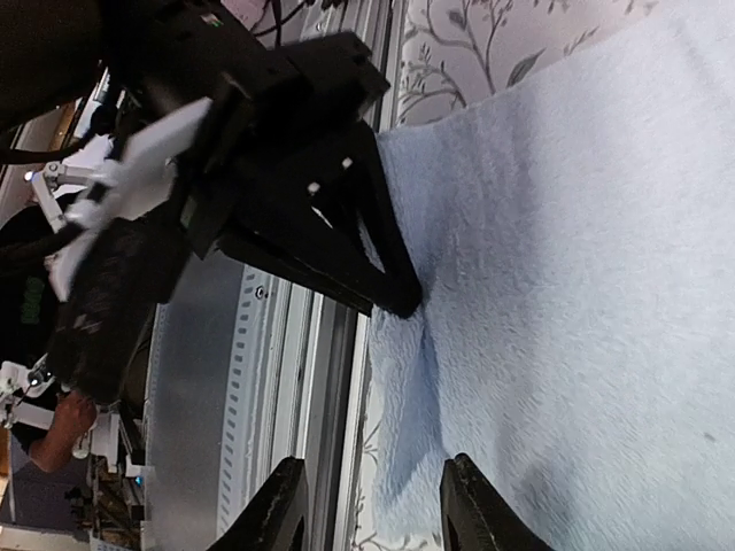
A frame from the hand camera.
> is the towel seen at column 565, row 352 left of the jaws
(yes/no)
No
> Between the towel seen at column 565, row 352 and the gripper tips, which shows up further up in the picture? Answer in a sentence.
In the picture, the towel seen at column 565, row 352 appears further up.
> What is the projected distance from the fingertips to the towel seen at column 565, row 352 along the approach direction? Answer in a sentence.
The forward distance from the fingertips along the approach axis to the towel seen at column 565, row 352 is 1.1 inches.
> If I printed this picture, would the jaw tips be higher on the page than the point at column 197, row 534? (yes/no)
Yes.
